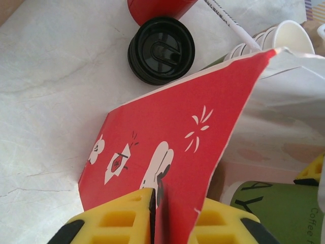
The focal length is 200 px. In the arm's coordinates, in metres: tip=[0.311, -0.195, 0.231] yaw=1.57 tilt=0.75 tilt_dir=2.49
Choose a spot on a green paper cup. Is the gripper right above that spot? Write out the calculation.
Green paper cup: at (277, 203)
Where the gripper would land: (126, 182)
Offset right in the image ≈ 0.120 m
Offset up in the image ≈ -0.025 m
Image right, in the arm's axes = (cos(yaw), sin(yaw)) = (cos(1.57), sin(1.57)) = (0.001, 1.000)
Image up, in the arm's axes = (-sin(yaw), cos(yaw)) = (-1.000, 0.001)
Move = offset right · image right + offset up · image up = 0.120 · (0.001, 1.000) + (-0.025) · (-1.000, 0.001) = (0.025, 0.120) m
New position = tip + move = (0.311, -0.195) + (0.025, 0.120) = (0.336, -0.075) m
Distance to move = √(0.025² + 0.120²) = 0.123 m
Lined up (within 0.02 m)? 0.123 ≥ 0.02, so no
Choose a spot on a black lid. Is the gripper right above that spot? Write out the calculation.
Black lid: at (161, 50)
Where the gripper would land: (126, 182)
Offset right in the image ≈ 0.094 m
Offset up in the image ≈ 0.165 m
Image right, in the arm's axes = (cos(yaw), sin(yaw)) = (cos(1.57), sin(1.57)) = (0.001, 1.000)
Image up, in the arm's axes = (-sin(yaw), cos(yaw)) = (-1.000, 0.001)
Move = offset right · image right + offset up · image up = 0.094 · (0.001, 1.000) + 0.165 · (-1.000, 0.001) = (-0.165, 0.094) m
New position = tip + move = (0.311, -0.195) + (-0.165, 0.094) = (0.146, -0.101) m
Distance to move = √((-0.165)² + 0.094²) = 0.190 m
Lined up (within 0.02 m)? 0.190 ≥ 0.02, so no
